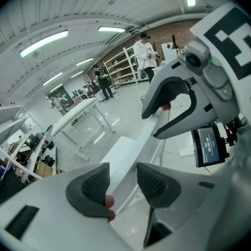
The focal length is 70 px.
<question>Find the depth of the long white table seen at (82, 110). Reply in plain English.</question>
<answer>Depth: 0.95 m.</answer>
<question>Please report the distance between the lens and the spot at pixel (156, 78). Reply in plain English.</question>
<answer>Close to 0.10 m.</answer>
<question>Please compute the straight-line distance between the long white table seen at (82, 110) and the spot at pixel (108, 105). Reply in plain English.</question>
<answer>About 1.96 m.</answer>
